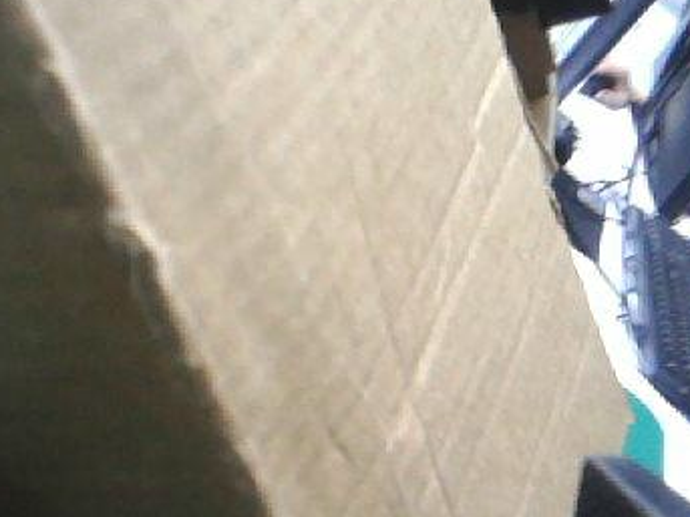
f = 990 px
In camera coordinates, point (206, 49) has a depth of 11 cm.
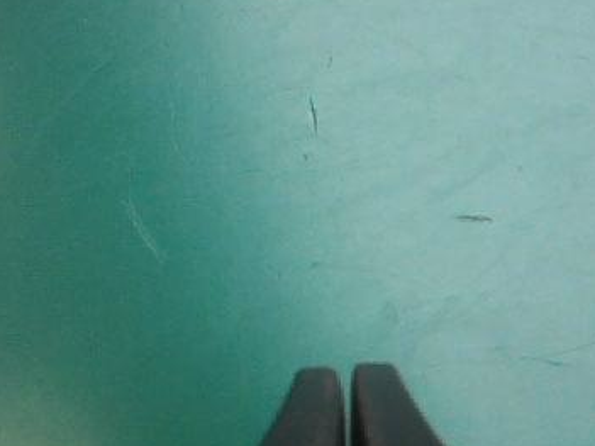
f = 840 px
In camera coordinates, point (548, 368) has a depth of 21 cm.
